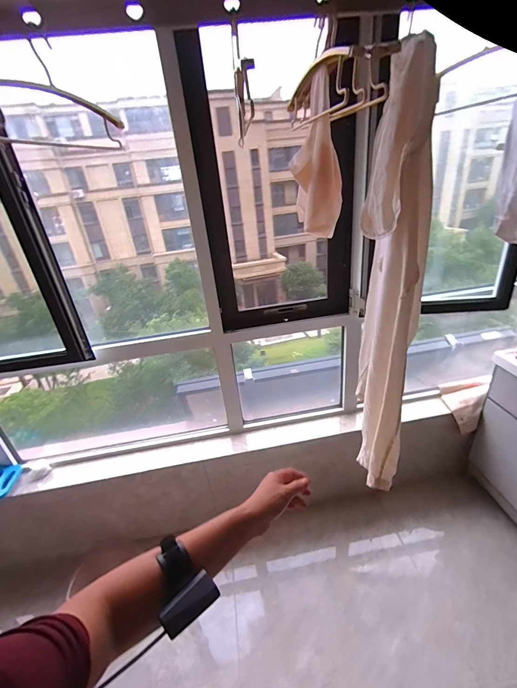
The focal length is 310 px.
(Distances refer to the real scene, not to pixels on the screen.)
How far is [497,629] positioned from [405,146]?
1.689 m

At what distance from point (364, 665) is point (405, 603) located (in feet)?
0.956

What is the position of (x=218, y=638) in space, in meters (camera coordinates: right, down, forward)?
(-0.158, 1.159, 1.220)

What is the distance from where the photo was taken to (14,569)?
4.894 feet

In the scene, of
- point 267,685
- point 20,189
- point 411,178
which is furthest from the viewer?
point 267,685

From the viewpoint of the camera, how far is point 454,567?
135.4 centimetres

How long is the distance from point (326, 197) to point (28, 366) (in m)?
1.225

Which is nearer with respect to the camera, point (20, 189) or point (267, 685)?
point (20, 189)

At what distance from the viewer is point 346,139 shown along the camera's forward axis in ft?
3.541

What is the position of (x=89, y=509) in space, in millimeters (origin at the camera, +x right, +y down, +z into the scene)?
(-782, 769, 1434)

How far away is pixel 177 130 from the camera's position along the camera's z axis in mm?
1055

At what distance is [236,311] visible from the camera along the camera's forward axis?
1334 mm

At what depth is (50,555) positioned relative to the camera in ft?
4.876

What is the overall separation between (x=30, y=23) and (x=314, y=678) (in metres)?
1.889

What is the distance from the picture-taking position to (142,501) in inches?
55.93

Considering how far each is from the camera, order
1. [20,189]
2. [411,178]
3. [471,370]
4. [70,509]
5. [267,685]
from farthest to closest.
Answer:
[471,370]
[70,509]
[267,685]
[20,189]
[411,178]

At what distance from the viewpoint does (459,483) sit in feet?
5.250

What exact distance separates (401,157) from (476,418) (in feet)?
4.778

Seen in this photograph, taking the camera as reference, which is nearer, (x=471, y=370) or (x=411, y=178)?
(x=411, y=178)

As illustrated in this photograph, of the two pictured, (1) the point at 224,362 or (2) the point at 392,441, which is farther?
(1) the point at 224,362

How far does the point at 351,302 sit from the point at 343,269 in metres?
0.143

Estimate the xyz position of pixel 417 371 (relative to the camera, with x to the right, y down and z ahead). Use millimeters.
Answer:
(935, 160, 1820)

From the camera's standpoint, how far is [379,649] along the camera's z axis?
1.130 meters
